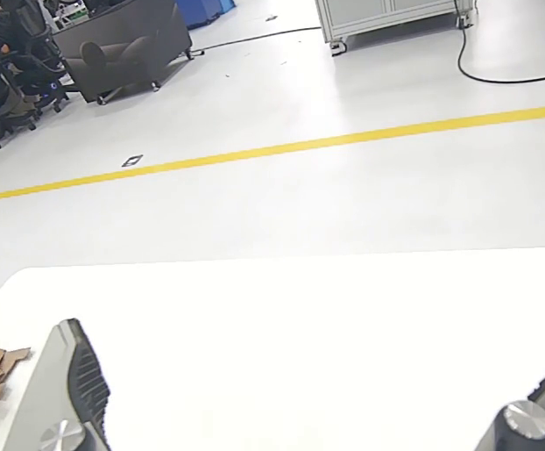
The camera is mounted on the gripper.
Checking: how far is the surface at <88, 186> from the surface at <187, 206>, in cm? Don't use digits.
ninety-one centimetres

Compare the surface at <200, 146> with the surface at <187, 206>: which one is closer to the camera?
the surface at <187, 206>

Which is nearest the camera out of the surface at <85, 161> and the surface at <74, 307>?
the surface at <74, 307>

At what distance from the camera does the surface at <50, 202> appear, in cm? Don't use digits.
two hundred sixty-six centimetres

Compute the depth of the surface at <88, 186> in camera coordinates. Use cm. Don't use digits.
two hundred sixty-five centimetres

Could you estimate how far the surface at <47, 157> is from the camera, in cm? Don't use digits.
three hundred twenty-nine centimetres

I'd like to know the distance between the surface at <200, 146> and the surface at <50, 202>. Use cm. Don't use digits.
ninety-eight centimetres

